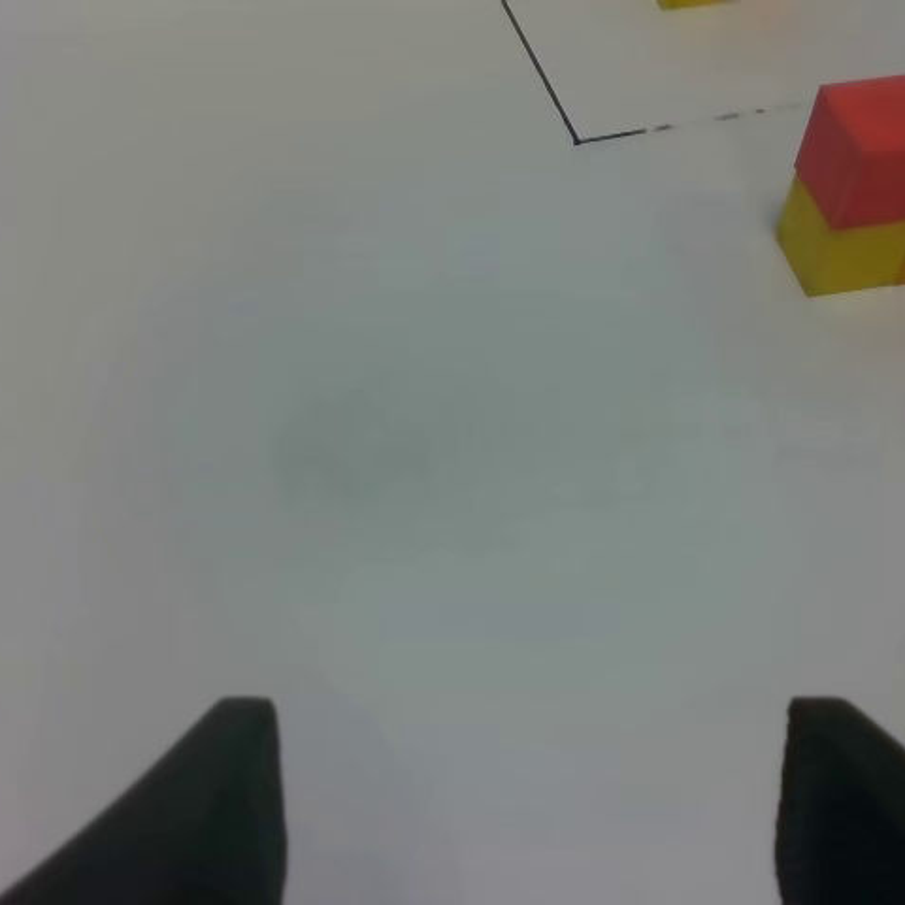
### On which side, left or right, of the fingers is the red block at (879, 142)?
right

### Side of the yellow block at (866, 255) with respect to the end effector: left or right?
right

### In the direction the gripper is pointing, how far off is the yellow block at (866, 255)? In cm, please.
35 centimetres

